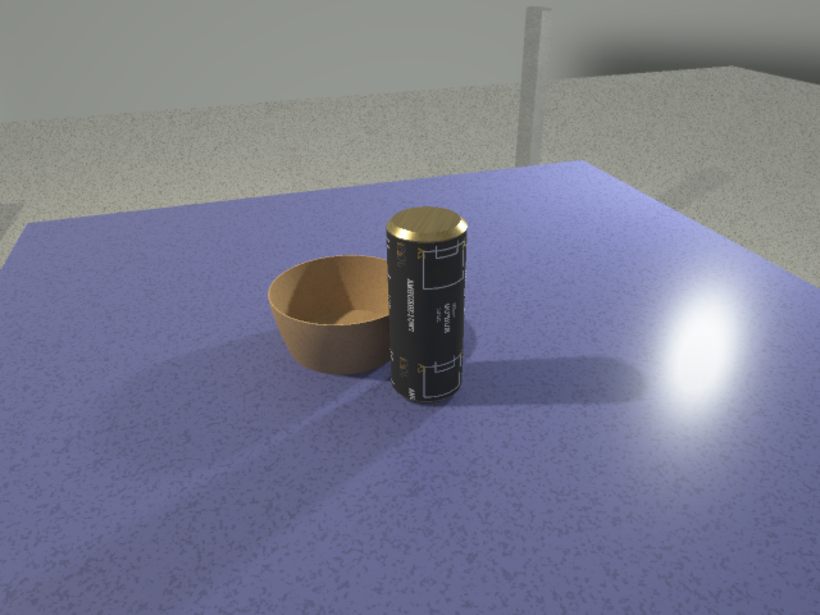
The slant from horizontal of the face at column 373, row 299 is 75°.
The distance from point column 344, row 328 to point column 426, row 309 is 2.9 in.
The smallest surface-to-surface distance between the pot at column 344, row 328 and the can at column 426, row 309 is 0.2 in.
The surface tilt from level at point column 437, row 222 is 0°.
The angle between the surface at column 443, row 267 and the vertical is 0°.
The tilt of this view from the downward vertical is 60°.
